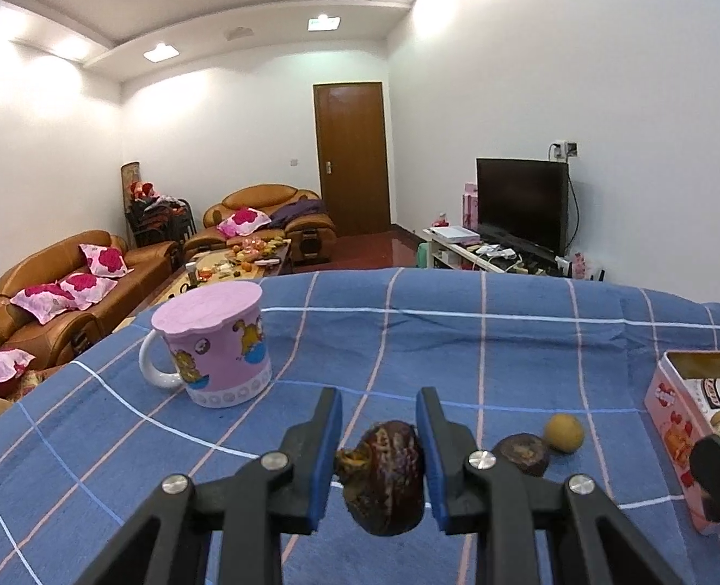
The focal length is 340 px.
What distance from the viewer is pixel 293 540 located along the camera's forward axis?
14.1 centimetres

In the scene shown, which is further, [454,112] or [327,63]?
[327,63]

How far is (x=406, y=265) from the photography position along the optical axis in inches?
125.33

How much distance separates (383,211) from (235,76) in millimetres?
2766

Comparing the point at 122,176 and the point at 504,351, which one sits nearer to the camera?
the point at 504,351

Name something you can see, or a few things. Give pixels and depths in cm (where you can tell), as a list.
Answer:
- small yellow-brown fruit (564, 433): 17.2 cm
- pink lidded cartoon mug (213, 344): 23.5 cm
- dark brown wrinkled fruit (384, 477): 8.5 cm
- tin (676, 431)
- dark round fruit (523, 454): 16.0 cm
- blue checked cloth (496, 355): 26.8 cm

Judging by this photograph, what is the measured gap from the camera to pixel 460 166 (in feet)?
8.137

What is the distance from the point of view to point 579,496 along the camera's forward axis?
5.4 centimetres

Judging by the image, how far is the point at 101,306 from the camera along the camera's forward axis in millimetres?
1745

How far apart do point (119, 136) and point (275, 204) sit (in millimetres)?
2605

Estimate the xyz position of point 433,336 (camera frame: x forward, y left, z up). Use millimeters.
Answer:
(294, -66, -39)

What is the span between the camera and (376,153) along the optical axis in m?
4.139

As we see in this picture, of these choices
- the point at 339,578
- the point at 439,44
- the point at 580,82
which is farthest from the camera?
the point at 439,44

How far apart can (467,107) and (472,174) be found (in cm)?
54.9

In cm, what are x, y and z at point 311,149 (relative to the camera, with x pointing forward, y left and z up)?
(394.5, 63.4, 181.5)

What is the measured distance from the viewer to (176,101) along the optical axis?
131.87 inches

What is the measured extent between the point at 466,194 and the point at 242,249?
61.74 inches

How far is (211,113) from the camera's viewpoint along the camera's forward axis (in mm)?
3521
